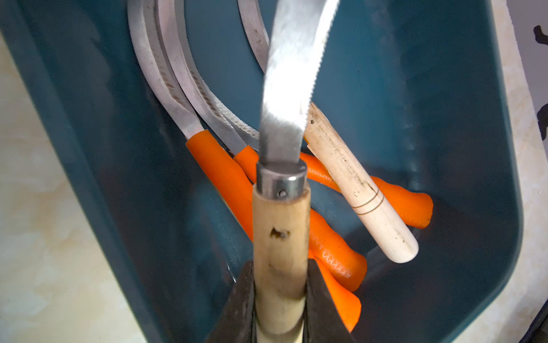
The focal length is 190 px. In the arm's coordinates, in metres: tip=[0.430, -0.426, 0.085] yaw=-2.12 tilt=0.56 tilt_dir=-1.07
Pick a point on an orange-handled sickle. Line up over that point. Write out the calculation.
Orange-handled sickle: pixel (227, 176)
Going straight down, the gripper lands at: (276, 272)
Offset right in the picture ≈ -0.022 m
Offset up in the picture ≈ 0.044 m
Picture right, in the arm's axes = (cos(yaw), sin(yaw)) = (cos(-2.12), sin(-2.12)) = (-0.522, -0.853)
Picture up, in the arm's axes = (-sin(yaw), cos(yaw)) = (0.853, -0.522)
Move = offset right * picture right + offset up * picture up = -0.022 * (-0.522, -0.853) + 0.044 * (0.853, -0.522) = (0.049, -0.004) m
Target = tip + move = (0.430, -0.426) + (0.049, -0.004) = (0.479, -0.430) m
Distance to move = sqrt(0.049^2 + (-0.004)^2) = 0.049 m
Lined up to begin with (within 0.02 m)? 0.049 >= 0.02, so no
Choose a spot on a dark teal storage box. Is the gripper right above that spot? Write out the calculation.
Dark teal storage box: pixel (410, 91)
Going straight down, the gripper lands at: (276, 272)
Offset right in the picture ≈ 0.152 m
Offset up in the picture ≈ 0.118 m
Picture right, in the arm's axes = (cos(yaw), sin(yaw)) = (cos(-2.12), sin(-2.12)) = (-0.522, -0.853)
Picture up, in the arm's axes = (-sin(yaw), cos(yaw)) = (0.853, -0.522)
Move = offset right * picture right + offset up * picture up = 0.152 * (-0.522, -0.853) + 0.118 * (0.853, -0.522) = (0.021, -0.191) m
Target = tip + move = (0.430, -0.426) + (0.021, -0.191) = (0.451, -0.617) m
Distance to move = sqrt(0.021^2 + (-0.191)^2) = 0.192 m
Lined up (within 0.02 m)? 0.192 >= 0.02, so no
